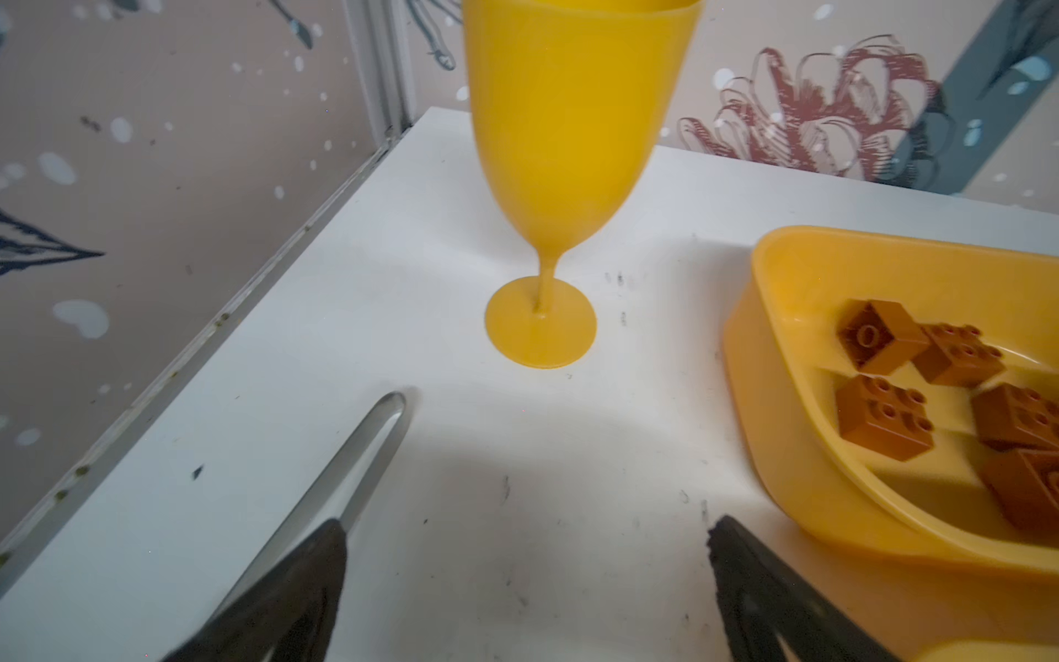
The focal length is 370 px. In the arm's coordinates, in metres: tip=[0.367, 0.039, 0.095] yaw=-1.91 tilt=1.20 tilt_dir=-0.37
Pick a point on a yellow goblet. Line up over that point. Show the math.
Yellow goblet: at (571, 65)
Spot straight below the gripper: (513, 592)
Gap right in the picture: about 0.008 m
Gap up in the picture: about 0.098 m
Picture right, in the arm's axes = (cos(yaw), sin(yaw)) = (cos(-1.91), sin(-1.91)) = (-0.333, -0.943)
Picture up, in the arm's axes = (-sin(yaw), cos(yaw)) = (0.943, -0.333)
Move = gap right * picture right + gap up * picture up = 0.008 * (-0.333, -0.943) + 0.098 * (0.943, -0.333) = (0.090, -0.040) m
Target = tip + move = (0.367, 0.039) + (0.090, -0.040) = (0.457, -0.001) m
Distance to move = sqrt(0.090^2 + (-0.040)^2) = 0.098 m
Already lined up (within 0.02 m)? 0.098 >= 0.02, so no
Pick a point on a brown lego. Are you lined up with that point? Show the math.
Brown lego: at (884, 421)
Spot straight below the gripper: (513, 592)
Gap right in the picture: about 0.190 m
Gap up in the picture: about 0.066 m
Picture right, in the arm's axes = (cos(yaw), sin(yaw)) = (cos(-1.91), sin(-1.91)) = (-0.333, -0.943)
Picture up, in the arm's axes = (-sin(yaw), cos(yaw)) = (0.943, -0.333)
Move = gap right * picture right + gap up * picture up = 0.190 * (-0.333, -0.943) + 0.066 * (0.943, -0.333) = (-0.001, -0.201) m
Target = tip + move = (0.367, 0.039) + (-0.001, -0.201) = (0.366, -0.162) m
Distance to move = sqrt((-0.001)^2 + (-0.201)^2) = 0.201 m
Lined up (within 0.02 m)? 0.201 >= 0.02, so no
